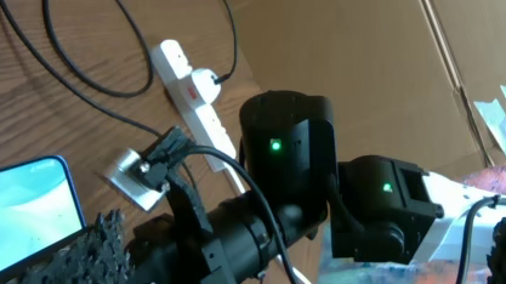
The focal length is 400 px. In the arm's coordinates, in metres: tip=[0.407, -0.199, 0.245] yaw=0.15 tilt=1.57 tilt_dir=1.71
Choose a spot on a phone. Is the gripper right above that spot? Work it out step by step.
Phone: at (4, 213)
Where the gripper would land: below the picture
Gap right in the picture ~ 0.015 m
Gap up in the picture ~ 0.142 m
Picture right, in the arm's axes = (cos(yaw), sin(yaw)) = (cos(0.15), sin(0.15)) = (0.989, 0.149)
Picture up, in the arm's axes = (-sin(yaw), cos(yaw)) = (-0.149, 0.989)
Move = gap right * picture right + gap up * picture up = 0.015 * (0.989, 0.149) + 0.142 * (-0.149, 0.989) = (-0.006, 0.143) m
Target = tip + move = (0.407, -0.199) + (-0.006, 0.143) = (0.401, -0.056) m
Length of the move = sqrt((-0.006)**2 + 0.143**2) = 0.143 m
Lined up (within 0.02 m)? 0.143 >= 0.02, so no
